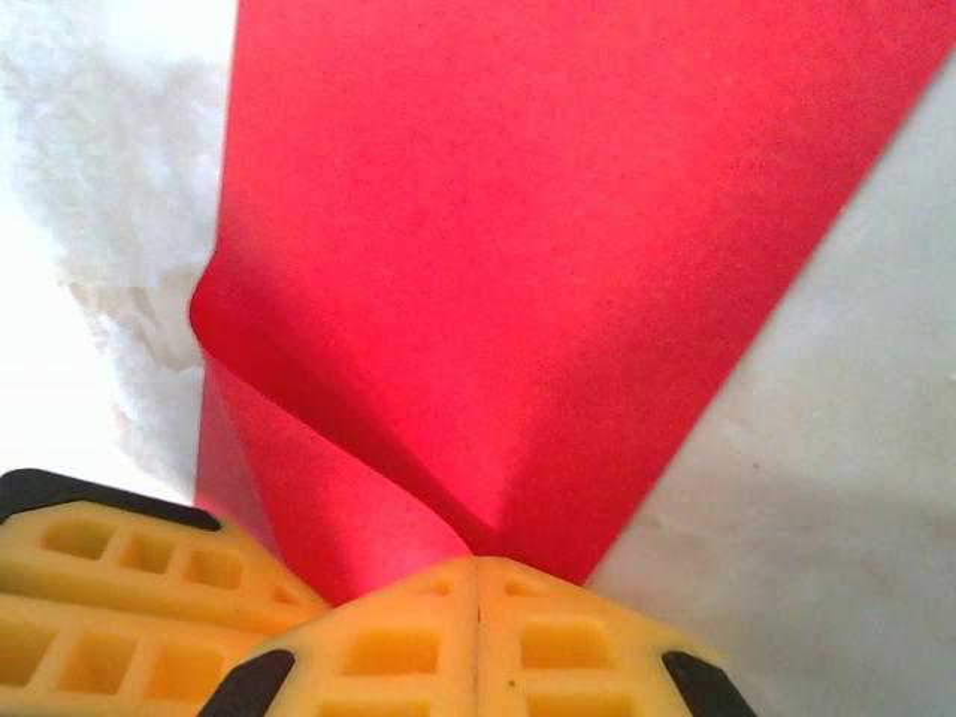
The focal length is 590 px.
Q: lateral offset of the red paper at (516, 224) from the end effector's fingertips.
Answer:
Right by 0.4 cm
Distance from the jaw tips to the red paper at (516, 224) along the approach axis?
Answer:
0.8 cm
Relative to the claw's center line in the wrist camera, how far up or down is the red paper at (516, 224)?
(A) down by 5.6 cm
(B) up by 5.6 cm
Answer:
B
